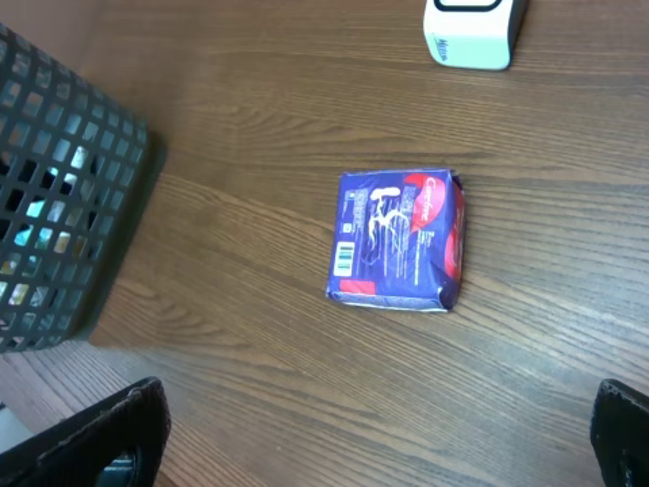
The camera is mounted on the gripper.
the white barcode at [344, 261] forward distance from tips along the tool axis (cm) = 30.5
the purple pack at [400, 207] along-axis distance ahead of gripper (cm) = 30.9
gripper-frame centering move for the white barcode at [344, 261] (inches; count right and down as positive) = -1.3, 4.8
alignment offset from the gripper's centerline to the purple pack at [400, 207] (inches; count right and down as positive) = 0.8, 2.7
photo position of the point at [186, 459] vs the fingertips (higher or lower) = lower
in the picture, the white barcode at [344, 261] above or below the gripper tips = above
